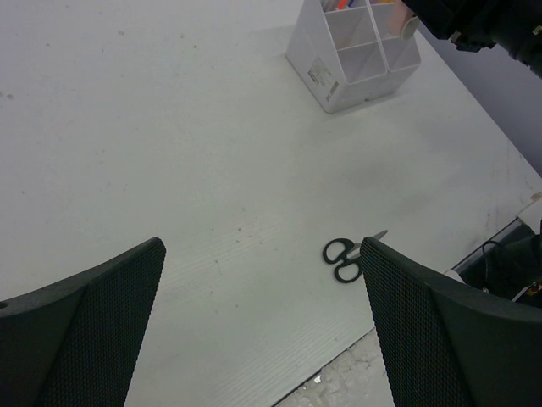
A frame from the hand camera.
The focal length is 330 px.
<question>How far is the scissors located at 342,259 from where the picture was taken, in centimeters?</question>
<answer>43.7 centimeters.</answer>
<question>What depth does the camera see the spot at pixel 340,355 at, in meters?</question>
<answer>0.381 meters.</answer>
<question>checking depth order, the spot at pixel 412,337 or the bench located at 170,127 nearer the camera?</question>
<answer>The spot at pixel 412,337.</answer>
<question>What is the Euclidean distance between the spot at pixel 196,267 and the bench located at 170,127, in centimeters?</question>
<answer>19.5 centimeters.</answer>
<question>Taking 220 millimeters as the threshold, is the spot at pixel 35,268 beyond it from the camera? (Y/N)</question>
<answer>Y.</answer>
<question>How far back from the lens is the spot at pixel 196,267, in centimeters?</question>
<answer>37.8 centimeters.</answer>
